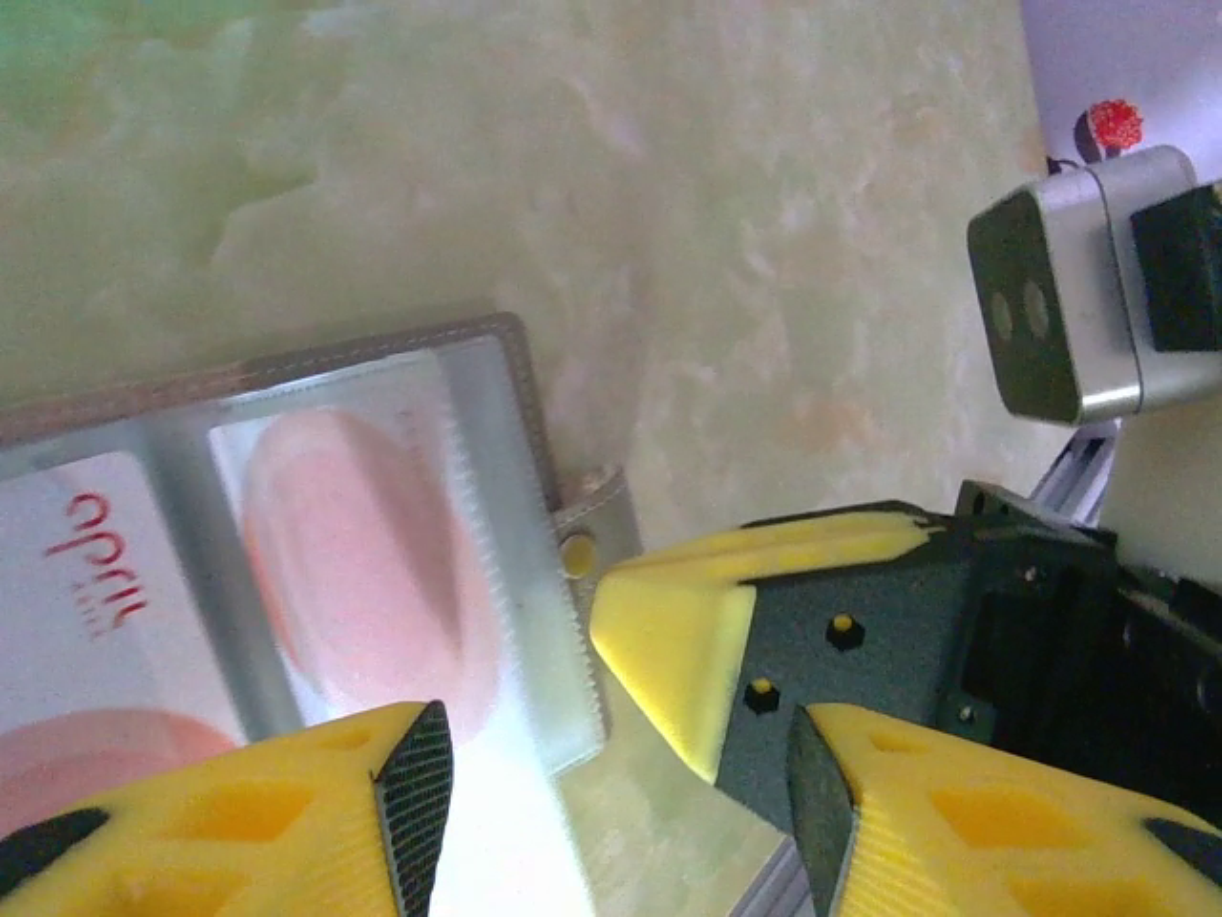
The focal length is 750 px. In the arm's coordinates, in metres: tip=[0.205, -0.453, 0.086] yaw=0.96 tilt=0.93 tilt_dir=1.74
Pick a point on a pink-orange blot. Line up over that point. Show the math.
Pink-orange blot: at (363, 554)
Going straight down, the gripper lands at: (398, 637)
Offset right in the image ~ -0.007 m
Offset up in the image ~ 0.015 m
Image right, in the arm's axes = (cos(yaw), sin(yaw)) = (cos(0.96), sin(0.96)) = (0.574, 0.819)
Image up, in the arm's axes = (-sin(yaw), cos(yaw)) = (-0.819, 0.574)
Move = offset right * image right + offset up * image up = -0.007 * (0.574, 0.819) + 0.015 * (-0.819, 0.574) = (-0.016, 0.003) m
Goal = tip + move = (0.205, -0.453) + (-0.016, 0.003) = (0.189, -0.450) m
Length of the move = sqrt((-0.016)**2 + 0.003**2) = 0.016 m
Lined up already (within 0.02 m)? 0.016 < 0.02, so yes
